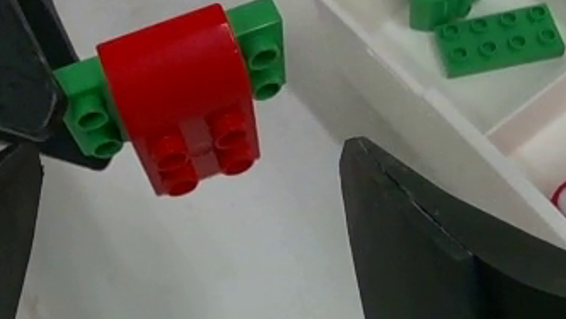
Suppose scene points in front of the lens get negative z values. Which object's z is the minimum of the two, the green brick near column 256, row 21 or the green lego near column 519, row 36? The green lego
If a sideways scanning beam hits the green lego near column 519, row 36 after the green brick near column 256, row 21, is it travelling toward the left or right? Right
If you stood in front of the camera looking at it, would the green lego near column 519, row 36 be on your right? No
